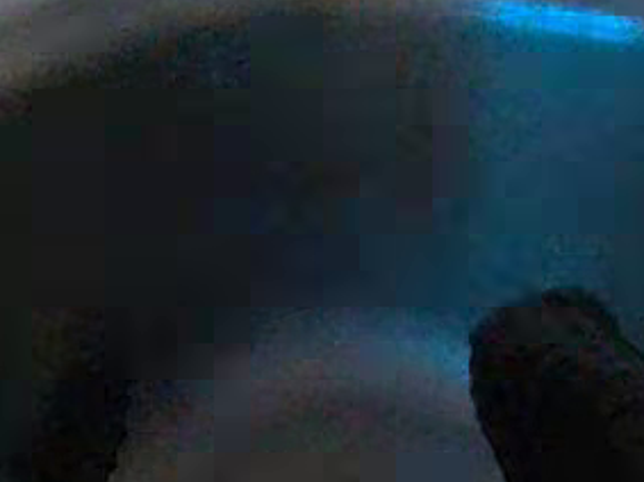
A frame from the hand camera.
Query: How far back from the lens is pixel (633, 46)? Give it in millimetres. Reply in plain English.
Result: Along the camera's viewing axis, pixel (633, 46) is 322 millimetres out.
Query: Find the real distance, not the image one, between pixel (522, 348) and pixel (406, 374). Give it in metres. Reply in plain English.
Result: The distance from pixel (522, 348) to pixel (406, 374) is 0.289 metres.
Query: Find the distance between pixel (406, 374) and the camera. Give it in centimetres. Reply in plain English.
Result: Pixel (406, 374) lies at roughly 37.9 centimetres from the camera.
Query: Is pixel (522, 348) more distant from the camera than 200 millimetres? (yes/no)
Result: No.
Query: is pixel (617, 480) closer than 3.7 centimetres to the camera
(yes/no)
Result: No.
